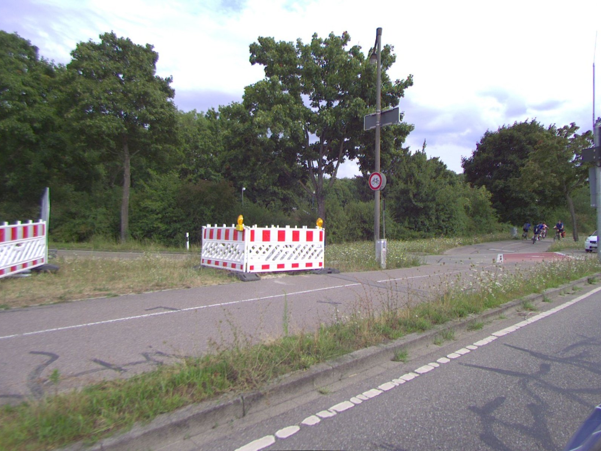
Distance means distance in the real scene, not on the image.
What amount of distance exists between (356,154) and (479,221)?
1793cm

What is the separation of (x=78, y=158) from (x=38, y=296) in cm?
2468

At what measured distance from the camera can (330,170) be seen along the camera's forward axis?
71.3ft

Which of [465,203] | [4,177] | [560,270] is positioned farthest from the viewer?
[465,203]

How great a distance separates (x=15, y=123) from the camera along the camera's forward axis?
23.4 metres

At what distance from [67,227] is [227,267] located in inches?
757

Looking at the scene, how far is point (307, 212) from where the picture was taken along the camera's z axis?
25154 millimetres

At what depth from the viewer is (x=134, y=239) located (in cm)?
2066

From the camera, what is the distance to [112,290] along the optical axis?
21.8 ft

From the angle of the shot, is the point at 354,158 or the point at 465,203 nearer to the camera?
the point at 354,158

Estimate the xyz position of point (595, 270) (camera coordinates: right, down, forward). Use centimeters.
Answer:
(847, 125, 1050)

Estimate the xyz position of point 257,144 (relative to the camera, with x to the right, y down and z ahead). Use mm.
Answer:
(-2353, -4324, 20648)

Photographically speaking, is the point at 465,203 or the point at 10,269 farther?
the point at 465,203

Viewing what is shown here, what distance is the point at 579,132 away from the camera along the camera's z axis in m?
28.6

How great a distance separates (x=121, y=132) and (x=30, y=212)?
10.9 meters

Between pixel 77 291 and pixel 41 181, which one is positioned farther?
pixel 41 181

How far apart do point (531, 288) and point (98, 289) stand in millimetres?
8268

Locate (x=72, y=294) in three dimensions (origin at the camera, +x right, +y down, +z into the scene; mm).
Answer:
(-3746, 1083, 6227)

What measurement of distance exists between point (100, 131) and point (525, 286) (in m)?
24.7

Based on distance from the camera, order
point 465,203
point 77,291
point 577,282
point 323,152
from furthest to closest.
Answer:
point 465,203 → point 323,152 → point 577,282 → point 77,291

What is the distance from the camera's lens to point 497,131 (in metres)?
41.4

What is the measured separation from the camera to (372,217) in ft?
84.9

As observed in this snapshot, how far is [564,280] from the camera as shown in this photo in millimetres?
8649
